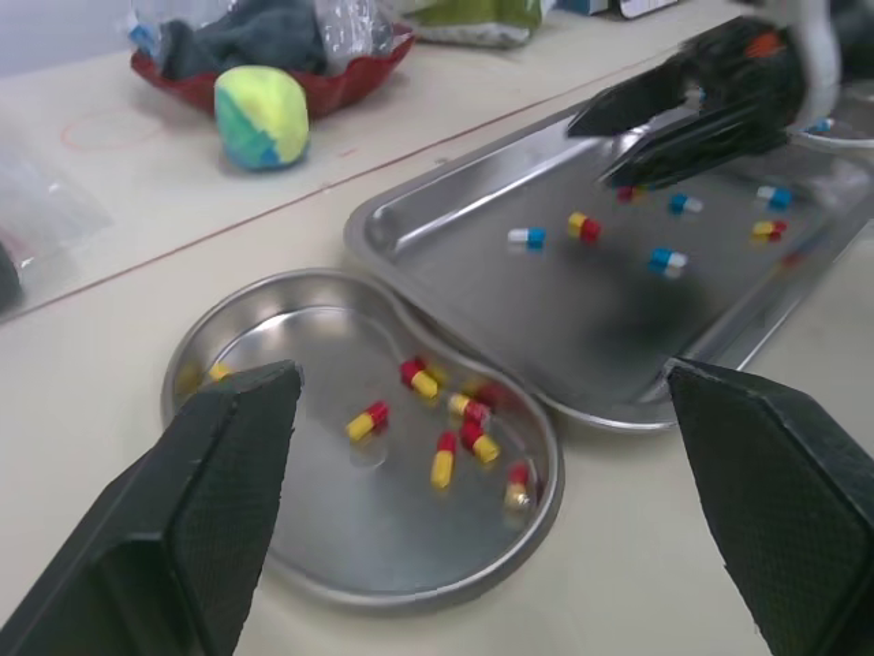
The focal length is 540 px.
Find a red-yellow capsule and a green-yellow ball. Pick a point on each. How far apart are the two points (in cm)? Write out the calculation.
Red-yellow capsule: pixel (444, 458), depth: about 20.9 cm
Green-yellow ball: pixel (262, 119), depth: about 35.2 cm
Offset in the image plane: about 22.3 cm
Depth offset = 35.2 - 20.9 = 14.3 cm
Straight-line distance = sqrt(offset in the image plane^2 + depth offset^2) = sqrt(22.3^2 + 14.3^2) = 26.5 cm
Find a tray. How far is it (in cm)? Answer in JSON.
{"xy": [369, 539], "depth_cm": 19.2}
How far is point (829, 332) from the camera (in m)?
0.260
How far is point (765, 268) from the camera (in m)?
0.301
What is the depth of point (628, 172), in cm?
27.0
